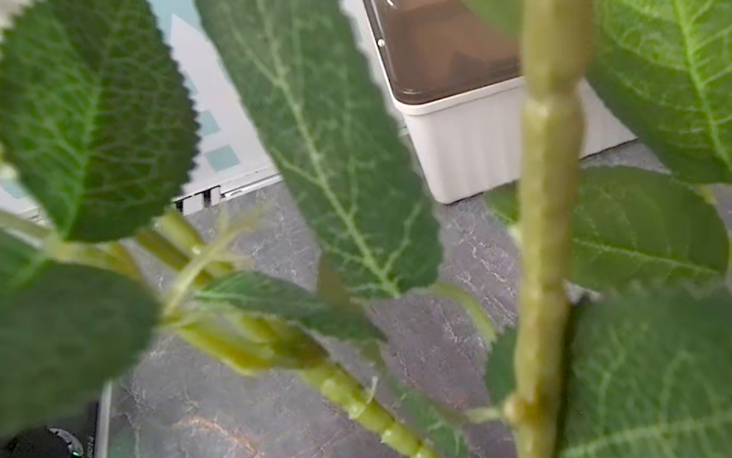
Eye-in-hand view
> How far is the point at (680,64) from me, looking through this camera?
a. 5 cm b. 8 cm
b
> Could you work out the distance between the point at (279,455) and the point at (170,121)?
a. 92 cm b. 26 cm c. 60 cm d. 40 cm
d
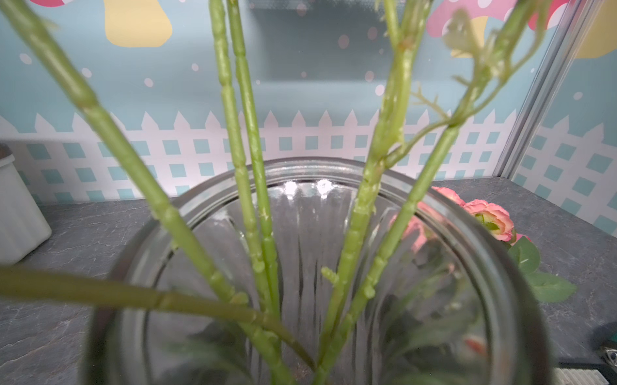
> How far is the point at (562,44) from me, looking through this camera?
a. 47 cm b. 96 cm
a
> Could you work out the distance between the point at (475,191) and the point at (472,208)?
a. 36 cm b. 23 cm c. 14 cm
b
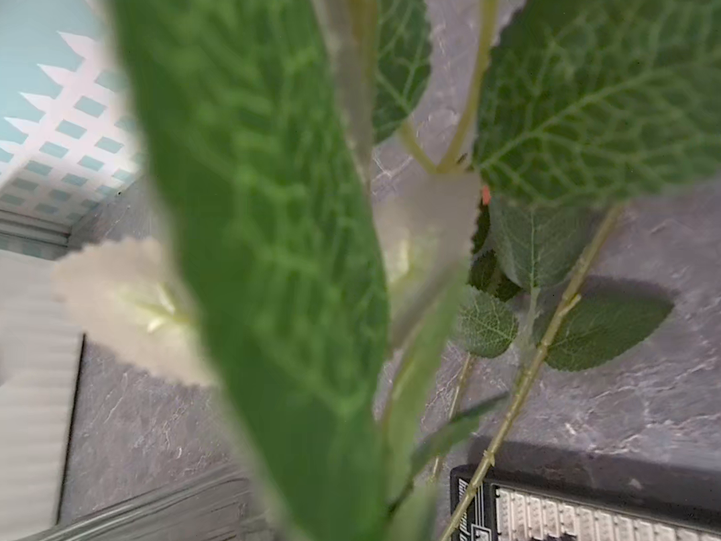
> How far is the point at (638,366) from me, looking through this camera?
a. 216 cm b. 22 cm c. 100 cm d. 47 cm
b
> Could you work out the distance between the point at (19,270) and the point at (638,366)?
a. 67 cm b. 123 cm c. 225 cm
a
